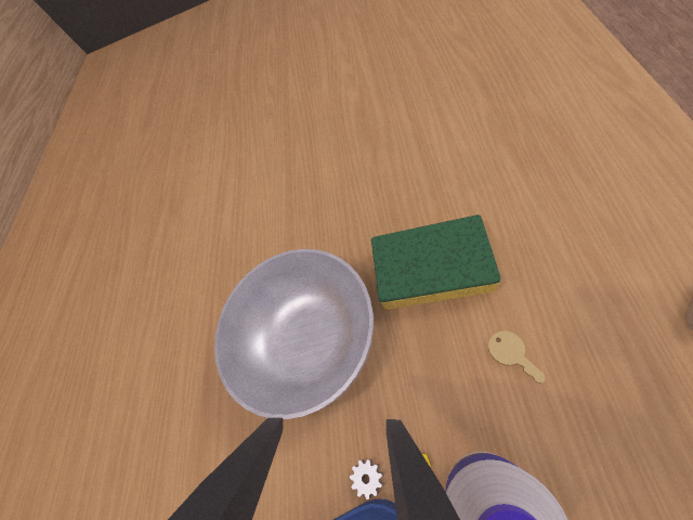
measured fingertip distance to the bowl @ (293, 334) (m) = 0.182
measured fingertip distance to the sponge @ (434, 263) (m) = 0.178
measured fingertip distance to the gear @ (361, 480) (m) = 0.139
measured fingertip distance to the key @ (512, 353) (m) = 0.179
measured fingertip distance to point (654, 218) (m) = 0.314
